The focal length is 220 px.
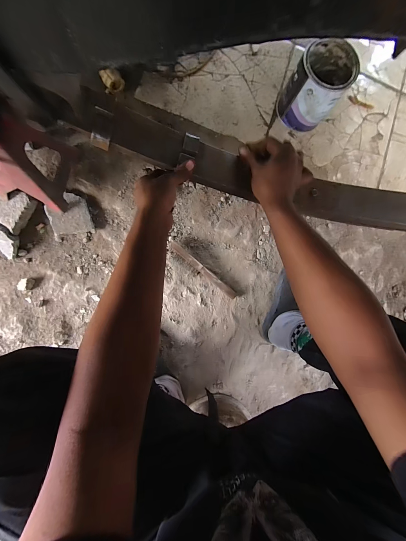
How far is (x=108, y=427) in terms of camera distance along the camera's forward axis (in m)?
0.20

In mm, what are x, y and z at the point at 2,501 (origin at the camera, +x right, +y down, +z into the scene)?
(-167, 194, 187)

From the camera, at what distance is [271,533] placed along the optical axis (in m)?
0.20

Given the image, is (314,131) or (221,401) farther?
(314,131)

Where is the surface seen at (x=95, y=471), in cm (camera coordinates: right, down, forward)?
(-8.7, 16.2, 18.0)

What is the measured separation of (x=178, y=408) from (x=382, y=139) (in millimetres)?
970

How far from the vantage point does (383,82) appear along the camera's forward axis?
723 millimetres

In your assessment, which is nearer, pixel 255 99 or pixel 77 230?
pixel 77 230

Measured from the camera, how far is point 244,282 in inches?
25.71

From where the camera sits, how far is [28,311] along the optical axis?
0.59 m

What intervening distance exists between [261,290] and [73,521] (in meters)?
0.58

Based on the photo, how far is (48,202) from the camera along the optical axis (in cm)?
53.9

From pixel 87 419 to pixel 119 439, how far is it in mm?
35

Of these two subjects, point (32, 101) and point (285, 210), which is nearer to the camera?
point (32, 101)

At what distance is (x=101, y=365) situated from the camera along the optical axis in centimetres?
22.1

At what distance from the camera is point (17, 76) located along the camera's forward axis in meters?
0.23

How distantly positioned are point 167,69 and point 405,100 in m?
0.76

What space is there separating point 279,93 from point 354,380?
0.78m

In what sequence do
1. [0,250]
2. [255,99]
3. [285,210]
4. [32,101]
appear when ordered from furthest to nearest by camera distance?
[255,99], [0,250], [285,210], [32,101]

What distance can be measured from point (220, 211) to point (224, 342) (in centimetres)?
37.9

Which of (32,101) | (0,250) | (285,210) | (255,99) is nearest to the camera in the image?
(32,101)

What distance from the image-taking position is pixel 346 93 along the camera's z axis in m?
0.70

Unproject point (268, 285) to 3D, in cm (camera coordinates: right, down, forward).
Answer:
(19.2, 4.3, 65.3)
